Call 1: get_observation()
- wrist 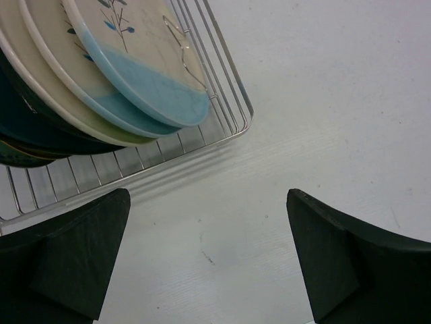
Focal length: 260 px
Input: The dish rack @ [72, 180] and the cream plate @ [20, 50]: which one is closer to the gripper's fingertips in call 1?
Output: The cream plate
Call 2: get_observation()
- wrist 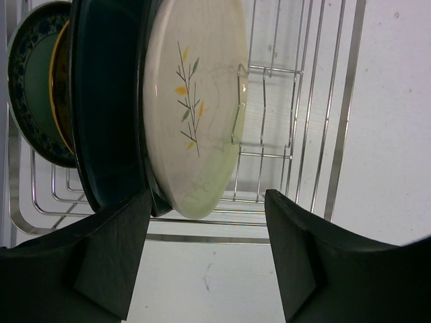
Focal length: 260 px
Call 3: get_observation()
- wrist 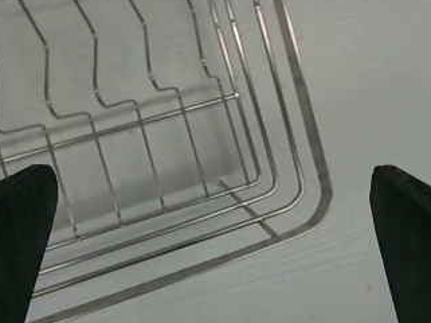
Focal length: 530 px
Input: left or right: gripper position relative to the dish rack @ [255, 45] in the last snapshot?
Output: Left
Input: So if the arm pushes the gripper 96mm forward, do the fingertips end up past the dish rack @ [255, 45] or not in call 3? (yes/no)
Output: No
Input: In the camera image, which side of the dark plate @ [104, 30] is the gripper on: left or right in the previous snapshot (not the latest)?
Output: Right
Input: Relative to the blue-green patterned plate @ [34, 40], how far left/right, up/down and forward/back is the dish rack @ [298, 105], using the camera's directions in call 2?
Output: Right 257mm; down 21mm; forward 146mm
